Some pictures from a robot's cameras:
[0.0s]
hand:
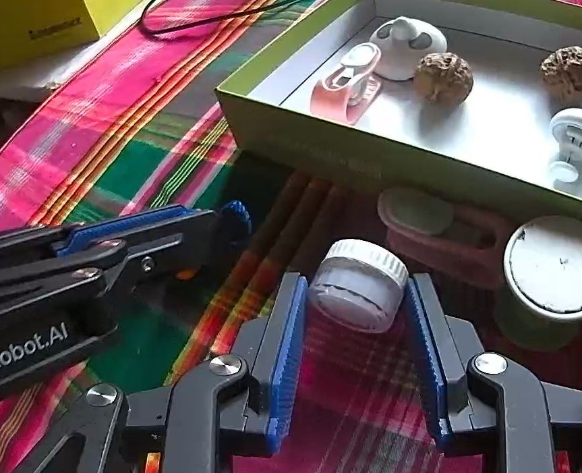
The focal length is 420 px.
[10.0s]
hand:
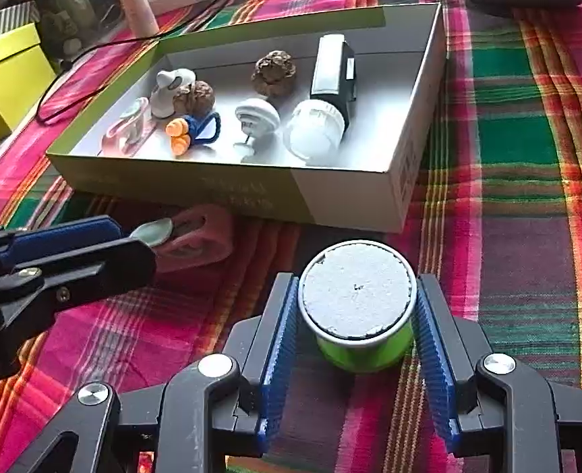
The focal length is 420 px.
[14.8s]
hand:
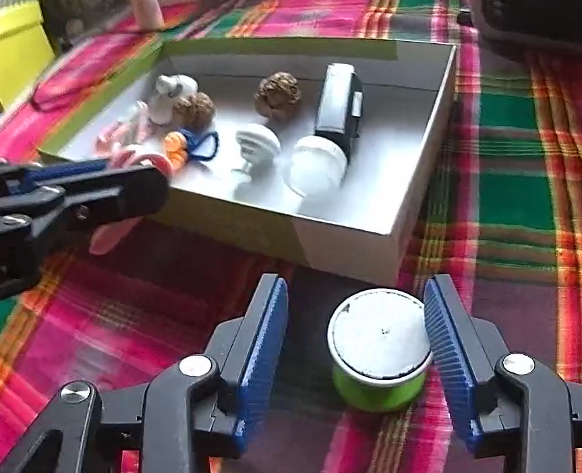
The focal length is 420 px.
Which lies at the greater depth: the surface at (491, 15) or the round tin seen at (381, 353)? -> surface at (491, 15)
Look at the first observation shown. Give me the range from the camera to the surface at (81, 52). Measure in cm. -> 35
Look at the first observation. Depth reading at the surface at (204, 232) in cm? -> 14
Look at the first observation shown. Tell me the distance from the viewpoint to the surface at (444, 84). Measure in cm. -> 17
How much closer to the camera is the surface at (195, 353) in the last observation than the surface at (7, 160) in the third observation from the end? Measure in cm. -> 10
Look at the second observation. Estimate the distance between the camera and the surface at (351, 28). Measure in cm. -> 24
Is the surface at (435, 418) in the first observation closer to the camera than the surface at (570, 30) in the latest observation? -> Yes
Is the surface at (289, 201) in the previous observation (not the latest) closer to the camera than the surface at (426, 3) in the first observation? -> Yes
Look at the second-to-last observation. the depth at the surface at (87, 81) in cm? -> 43
